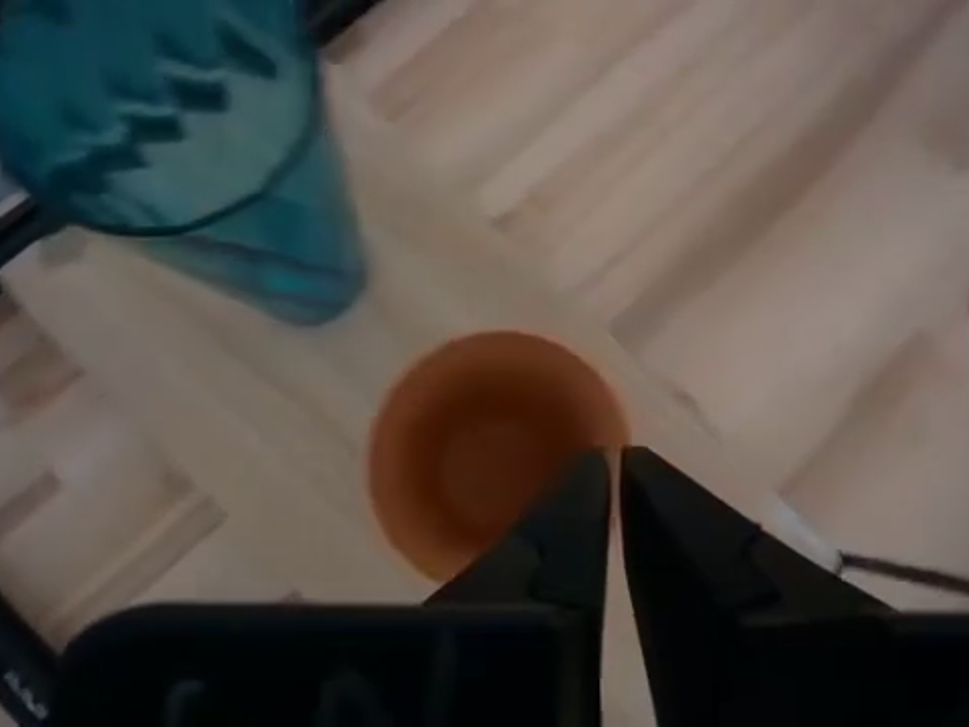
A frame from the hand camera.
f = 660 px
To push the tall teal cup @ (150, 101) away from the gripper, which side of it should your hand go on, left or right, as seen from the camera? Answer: Right
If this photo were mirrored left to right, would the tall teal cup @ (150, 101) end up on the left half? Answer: No
